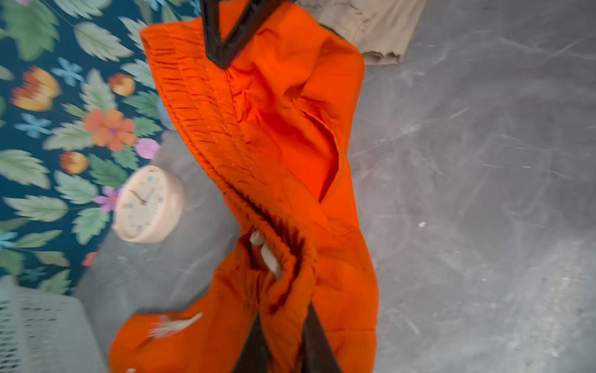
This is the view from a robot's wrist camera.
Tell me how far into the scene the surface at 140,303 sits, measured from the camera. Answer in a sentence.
From the viewpoint of this photo, the surface at 140,303 is 33.3 centimetres away.

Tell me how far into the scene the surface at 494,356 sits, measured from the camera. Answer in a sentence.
From the viewpoint of this photo, the surface at 494,356 is 17.5 centimetres away.

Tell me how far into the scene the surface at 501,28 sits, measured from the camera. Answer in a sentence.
From the viewpoint of this photo, the surface at 501,28 is 24.9 centimetres away.

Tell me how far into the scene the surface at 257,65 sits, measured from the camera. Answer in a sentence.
From the viewpoint of this photo, the surface at 257,65 is 17.2 centimetres away.

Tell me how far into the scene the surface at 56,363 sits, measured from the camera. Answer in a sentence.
From the viewpoint of this photo, the surface at 56,363 is 29.7 centimetres away.

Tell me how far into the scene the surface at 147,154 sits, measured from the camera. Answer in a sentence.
From the viewpoint of this photo, the surface at 147,154 is 45.5 centimetres away.

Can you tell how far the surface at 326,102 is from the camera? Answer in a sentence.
The photo places the surface at 326,102 at a depth of 20.2 centimetres.

